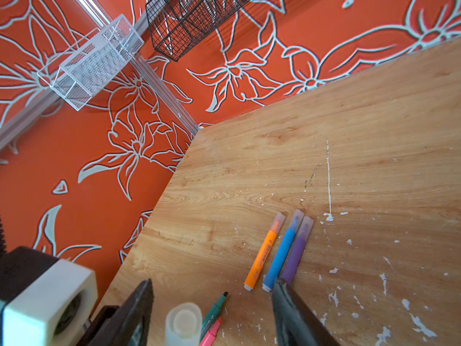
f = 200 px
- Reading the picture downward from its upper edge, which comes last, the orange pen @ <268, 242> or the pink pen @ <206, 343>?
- The pink pen.
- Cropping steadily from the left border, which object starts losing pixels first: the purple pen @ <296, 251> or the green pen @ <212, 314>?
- The green pen.
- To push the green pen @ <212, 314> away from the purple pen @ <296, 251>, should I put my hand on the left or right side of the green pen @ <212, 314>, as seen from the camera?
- Right.
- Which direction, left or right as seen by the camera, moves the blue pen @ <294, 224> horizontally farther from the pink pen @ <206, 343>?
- Right.
